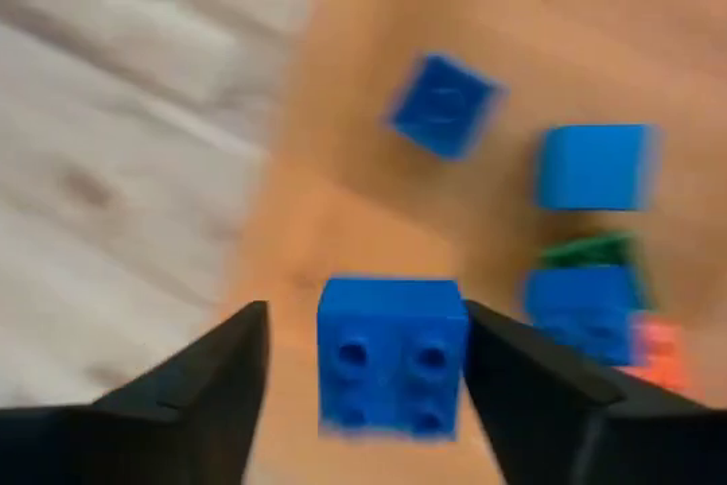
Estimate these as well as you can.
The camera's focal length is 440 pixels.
Q1. Seen from the camera, does reaching the blue cube at 594,163 from its left put the hand between the small blue block at 393,325 and the blue cube at 594,163?
A1. Yes.

Q2. True or false: from the camera, it is false that the small blue block at 393,325 is right of the blue cube at 594,163?
A2. True.

Q3. In a depth map coloured red for near and blue for far, would the blue cube at 594,163 be bluer than the small blue block at 393,325?
A3. Yes.

